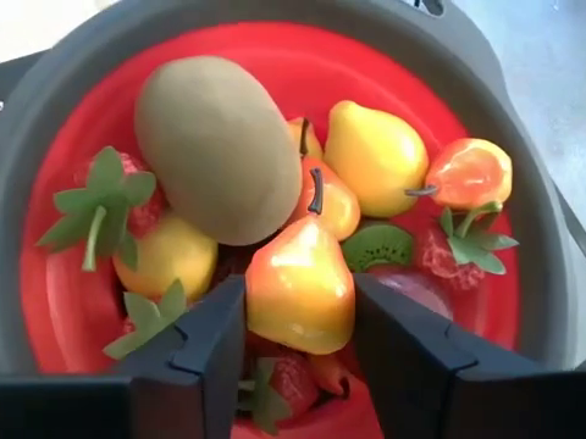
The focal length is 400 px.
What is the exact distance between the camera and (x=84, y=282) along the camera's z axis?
4.91 inches

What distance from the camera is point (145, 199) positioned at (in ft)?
0.39

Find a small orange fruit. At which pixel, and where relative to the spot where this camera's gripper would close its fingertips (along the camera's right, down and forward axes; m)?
(473, 173), offset (0.065, -0.036, 0.046)

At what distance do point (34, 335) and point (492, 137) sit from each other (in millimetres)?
176

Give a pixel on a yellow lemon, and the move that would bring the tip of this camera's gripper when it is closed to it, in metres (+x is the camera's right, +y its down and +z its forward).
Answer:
(376, 155), offset (0.029, -0.044, 0.047)

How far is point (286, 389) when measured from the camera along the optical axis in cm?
14.8

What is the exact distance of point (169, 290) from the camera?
0.416 feet

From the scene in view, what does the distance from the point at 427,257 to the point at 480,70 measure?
0.08 m

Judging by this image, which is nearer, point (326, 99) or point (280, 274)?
point (280, 274)

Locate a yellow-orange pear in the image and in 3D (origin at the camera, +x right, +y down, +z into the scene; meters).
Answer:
[297,283], at (0.001, 0.015, 0.091)

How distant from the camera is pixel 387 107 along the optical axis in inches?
6.87

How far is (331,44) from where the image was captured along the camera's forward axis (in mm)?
165

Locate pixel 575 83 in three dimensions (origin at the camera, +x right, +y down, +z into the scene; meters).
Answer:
(1.173, -0.568, 1.718)

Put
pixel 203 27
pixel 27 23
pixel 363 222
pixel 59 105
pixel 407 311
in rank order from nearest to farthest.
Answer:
pixel 407 311
pixel 59 105
pixel 203 27
pixel 363 222
pixel 27 23

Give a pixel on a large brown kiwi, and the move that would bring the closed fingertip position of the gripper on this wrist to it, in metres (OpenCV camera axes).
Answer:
(217, 145), offset (-0.026, -0.041, 0.011)

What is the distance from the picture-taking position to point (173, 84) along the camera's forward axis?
124 millimetres

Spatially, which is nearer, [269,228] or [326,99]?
[269,228]

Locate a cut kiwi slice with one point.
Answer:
(377, 245)

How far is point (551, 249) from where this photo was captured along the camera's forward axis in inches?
5.86

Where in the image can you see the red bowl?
(12, 281)

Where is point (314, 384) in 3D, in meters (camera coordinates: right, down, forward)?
(0.008, 0.064, 0.152)

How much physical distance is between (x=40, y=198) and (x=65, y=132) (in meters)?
0.02

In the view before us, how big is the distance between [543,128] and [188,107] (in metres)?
1.82
